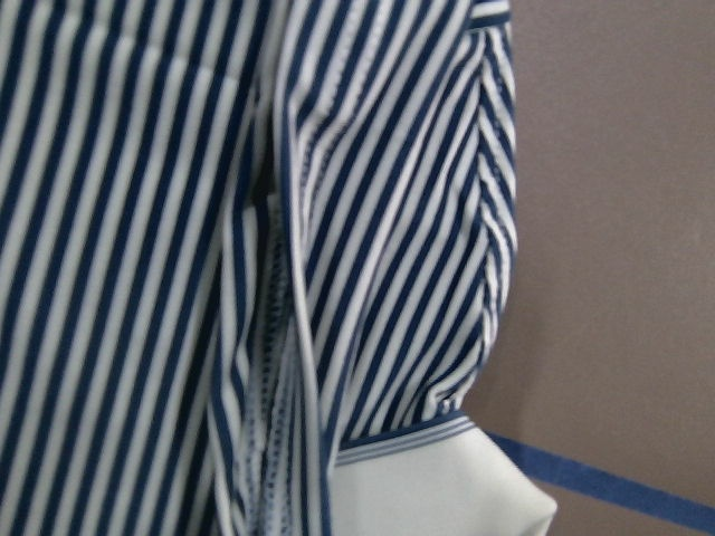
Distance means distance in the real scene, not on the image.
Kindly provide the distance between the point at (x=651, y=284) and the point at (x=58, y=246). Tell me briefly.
Around 7.3 in, point to point.

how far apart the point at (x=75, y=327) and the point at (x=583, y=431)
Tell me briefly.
I'd say 6.4 in.

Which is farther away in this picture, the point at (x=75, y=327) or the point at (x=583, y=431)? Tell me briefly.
My answer is the point at (x=583, y=431).

